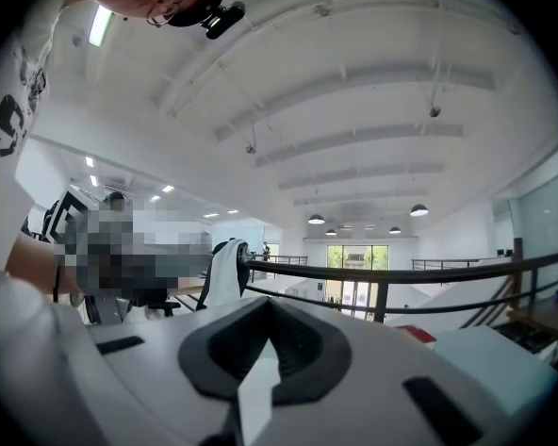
Which of the two, point 225,185 or point 370,206, is further from the camera?
point 370,206
Given 6 meters, is point 185,179 nearer the camera than that?
yes
Less than 2 meters from the camera: is that where point 374,279 is?
yes
Do you think point 241,112 or point 359,147 is closer to the camera?
point 241,112
Find the distance between point 337,113 and the camera.
2.39 meters
Any idea how far point 185,179 is from point 374,279?
3.23 meters
